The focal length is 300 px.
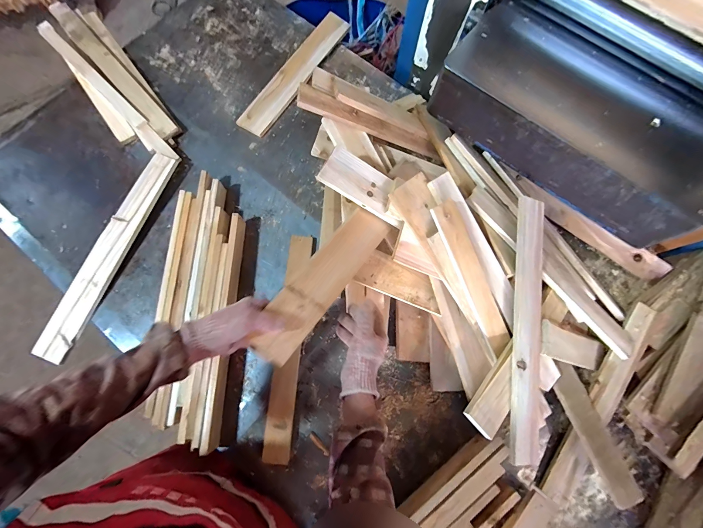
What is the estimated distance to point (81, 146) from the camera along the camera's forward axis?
0.805m

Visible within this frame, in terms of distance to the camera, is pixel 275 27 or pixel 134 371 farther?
pixel 275 27

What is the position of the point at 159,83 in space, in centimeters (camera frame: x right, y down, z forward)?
(-54.6, -51.1, 84.5)

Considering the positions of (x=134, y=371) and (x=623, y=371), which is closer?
(x=134, y=371)

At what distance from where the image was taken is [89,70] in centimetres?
80.8

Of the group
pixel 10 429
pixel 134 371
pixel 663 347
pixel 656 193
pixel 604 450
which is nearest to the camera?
pixel 10 429

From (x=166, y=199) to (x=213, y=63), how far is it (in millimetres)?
446

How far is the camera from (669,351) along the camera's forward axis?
2.106 feet

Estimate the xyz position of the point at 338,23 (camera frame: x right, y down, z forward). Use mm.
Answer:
(-38, -711, 882)

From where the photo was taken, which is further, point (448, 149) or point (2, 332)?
point (2, 332)

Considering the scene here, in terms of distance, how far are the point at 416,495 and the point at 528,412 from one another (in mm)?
268

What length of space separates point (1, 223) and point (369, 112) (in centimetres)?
96.9

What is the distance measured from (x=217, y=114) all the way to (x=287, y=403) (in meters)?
0.771

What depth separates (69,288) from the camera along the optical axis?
66.9 cm

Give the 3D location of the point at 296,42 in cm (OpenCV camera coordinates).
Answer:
(-16.3, -65.2, 88.0)

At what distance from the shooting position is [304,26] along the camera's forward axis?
0.888 meters

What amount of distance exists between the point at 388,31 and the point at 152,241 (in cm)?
119.8

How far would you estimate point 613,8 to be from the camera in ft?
1.761

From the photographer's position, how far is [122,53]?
0.839m

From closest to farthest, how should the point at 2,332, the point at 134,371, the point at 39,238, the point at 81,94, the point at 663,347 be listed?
the point at 134,371
the point at 663,347
the point at 39,238
the point at 81,94
the point at 2,332

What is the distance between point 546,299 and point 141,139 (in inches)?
41.19

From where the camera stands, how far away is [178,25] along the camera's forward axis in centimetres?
87.9

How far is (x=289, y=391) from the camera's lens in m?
0.634
